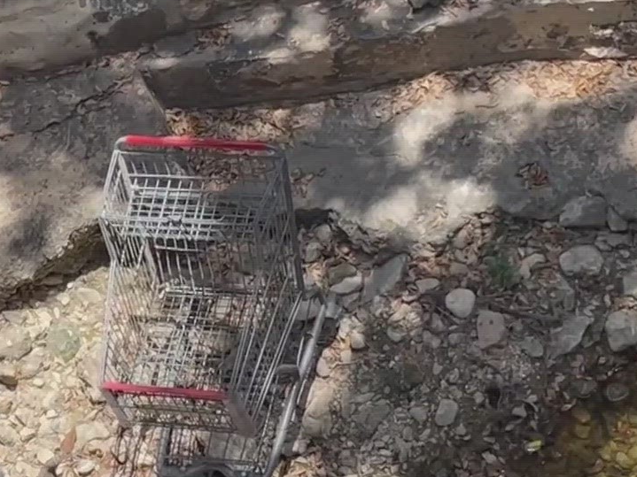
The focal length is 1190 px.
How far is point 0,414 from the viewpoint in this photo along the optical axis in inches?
142

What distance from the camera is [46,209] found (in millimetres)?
3833

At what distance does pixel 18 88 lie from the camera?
4023mm

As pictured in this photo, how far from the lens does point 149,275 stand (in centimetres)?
365

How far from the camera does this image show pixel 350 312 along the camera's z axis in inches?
143

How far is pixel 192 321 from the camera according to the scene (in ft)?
11.9

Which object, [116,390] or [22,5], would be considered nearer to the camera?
[116,390]

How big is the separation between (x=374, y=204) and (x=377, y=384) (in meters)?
0.58

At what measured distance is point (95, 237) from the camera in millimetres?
3807

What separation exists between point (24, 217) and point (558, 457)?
1.83 meters

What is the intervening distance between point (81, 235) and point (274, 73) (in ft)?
2.67

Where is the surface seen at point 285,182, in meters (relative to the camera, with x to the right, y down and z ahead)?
(-0.09, -0.16, 3.36)

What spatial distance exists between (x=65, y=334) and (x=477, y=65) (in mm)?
1588

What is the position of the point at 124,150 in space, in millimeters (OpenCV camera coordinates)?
(-578, -260, 3519)

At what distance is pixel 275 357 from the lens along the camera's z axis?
3438 millimetres

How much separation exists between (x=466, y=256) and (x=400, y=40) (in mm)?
721

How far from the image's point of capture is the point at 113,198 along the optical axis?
361 centimetres

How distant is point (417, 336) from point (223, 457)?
68 cm

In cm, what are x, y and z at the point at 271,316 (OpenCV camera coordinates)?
(-14, 23, 350)
